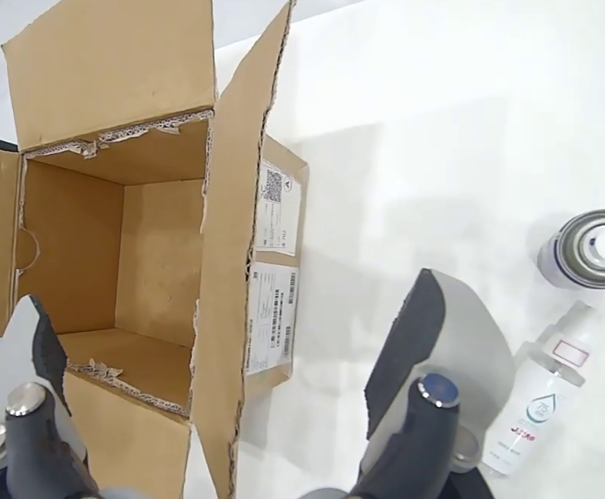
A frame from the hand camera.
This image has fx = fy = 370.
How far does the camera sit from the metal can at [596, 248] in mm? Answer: 206
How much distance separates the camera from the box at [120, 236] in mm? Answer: 513
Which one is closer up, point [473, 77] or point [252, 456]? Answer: point [473, 77]
